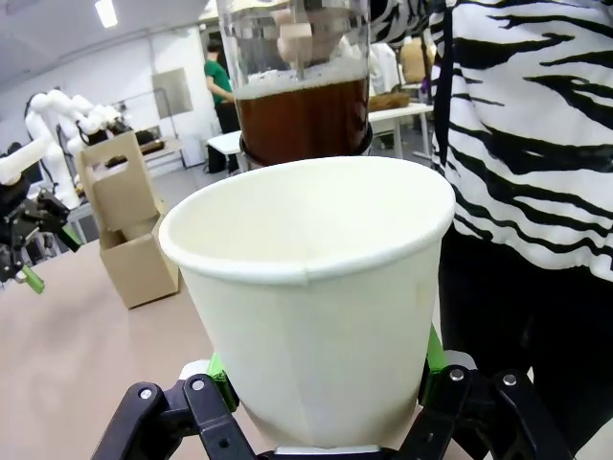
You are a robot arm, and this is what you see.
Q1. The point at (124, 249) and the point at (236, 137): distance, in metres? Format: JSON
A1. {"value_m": 1.44}

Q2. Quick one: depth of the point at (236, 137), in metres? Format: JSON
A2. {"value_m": 1.74}

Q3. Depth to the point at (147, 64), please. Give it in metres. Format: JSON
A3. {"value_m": 5.21}

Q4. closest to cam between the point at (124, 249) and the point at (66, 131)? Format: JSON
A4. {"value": "point at (124, 249)"}

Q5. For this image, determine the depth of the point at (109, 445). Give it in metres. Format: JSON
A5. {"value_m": 0.08}

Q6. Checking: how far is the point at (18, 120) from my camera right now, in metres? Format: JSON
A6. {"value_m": 4.31}

